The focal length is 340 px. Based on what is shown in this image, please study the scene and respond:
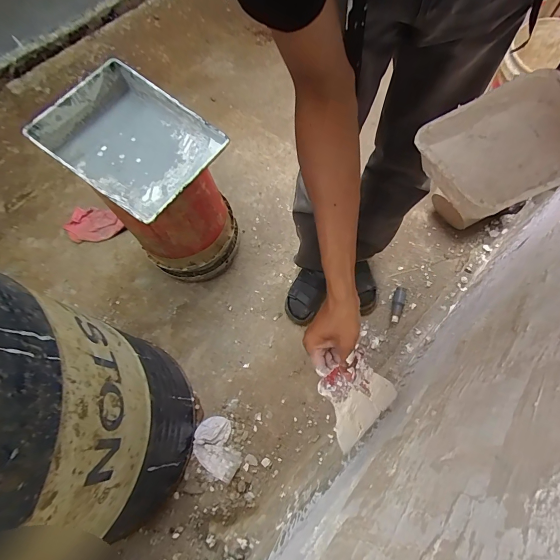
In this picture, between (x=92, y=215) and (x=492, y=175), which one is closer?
(x=492, y=175)

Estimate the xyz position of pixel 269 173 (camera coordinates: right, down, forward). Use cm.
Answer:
(-3.9, -44.6, 142.8)

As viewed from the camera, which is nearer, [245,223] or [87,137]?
[87,137]

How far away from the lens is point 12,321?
465 millimetres

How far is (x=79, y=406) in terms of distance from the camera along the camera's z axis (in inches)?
20.58

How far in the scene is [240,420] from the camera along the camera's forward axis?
3.379 feet

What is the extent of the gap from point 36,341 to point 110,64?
2.381 ft

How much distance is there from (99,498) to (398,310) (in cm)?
92.2

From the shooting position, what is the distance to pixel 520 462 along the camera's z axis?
0.704 ft

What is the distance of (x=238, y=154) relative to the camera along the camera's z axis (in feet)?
4.896

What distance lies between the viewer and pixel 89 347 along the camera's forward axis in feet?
2.009

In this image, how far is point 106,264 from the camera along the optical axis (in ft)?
4.278

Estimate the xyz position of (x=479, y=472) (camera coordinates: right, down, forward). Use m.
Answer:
(0.154, 0.148, 0.246)

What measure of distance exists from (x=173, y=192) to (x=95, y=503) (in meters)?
0.611

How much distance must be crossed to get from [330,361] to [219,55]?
1865 millimetres

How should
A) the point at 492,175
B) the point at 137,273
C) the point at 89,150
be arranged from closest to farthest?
the point at 492,175 < the point at 89,150 < the point at 137,273

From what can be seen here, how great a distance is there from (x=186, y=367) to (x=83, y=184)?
0.963 metres

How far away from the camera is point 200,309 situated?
1182 mm

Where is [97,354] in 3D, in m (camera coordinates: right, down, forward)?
(-0.330, 0.136, 0.631)

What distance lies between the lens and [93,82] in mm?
861

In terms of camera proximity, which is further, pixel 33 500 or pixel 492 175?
pixel 33 500

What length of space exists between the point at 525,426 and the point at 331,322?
0.781 ft

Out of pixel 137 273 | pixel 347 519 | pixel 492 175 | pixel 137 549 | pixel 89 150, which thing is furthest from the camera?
pixel 137 273
